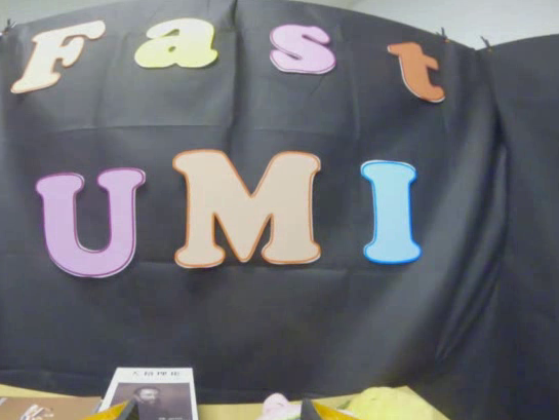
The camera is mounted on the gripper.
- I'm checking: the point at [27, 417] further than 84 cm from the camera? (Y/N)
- N
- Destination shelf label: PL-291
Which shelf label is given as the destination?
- Shelf label PL-291
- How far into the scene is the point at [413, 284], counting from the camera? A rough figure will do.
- 87 cm
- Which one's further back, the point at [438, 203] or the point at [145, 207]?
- the point at [438, 203]
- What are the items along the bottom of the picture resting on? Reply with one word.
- Table
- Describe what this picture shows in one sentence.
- Colourful cut-out letters spelling "Fast UMI" hang on a black cloth backdrop, with a book and a few other items on a table below.
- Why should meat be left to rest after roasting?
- Resting lets the juices settle back into the meat so it stays moist when cut.
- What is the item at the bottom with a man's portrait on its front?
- It is a book with a white strip along its top.
